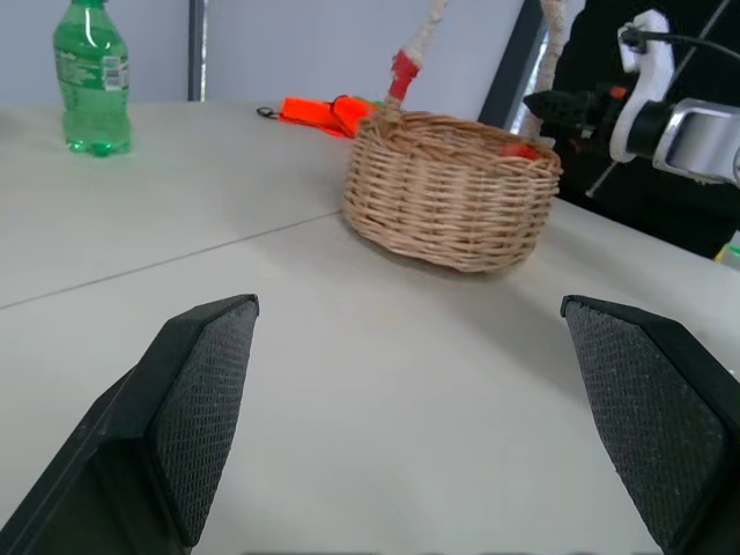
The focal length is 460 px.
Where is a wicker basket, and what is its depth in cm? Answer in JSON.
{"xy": [435, 191], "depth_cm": 36.0}
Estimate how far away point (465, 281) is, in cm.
38.8
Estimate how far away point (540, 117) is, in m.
0.431
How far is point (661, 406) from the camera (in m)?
0.068
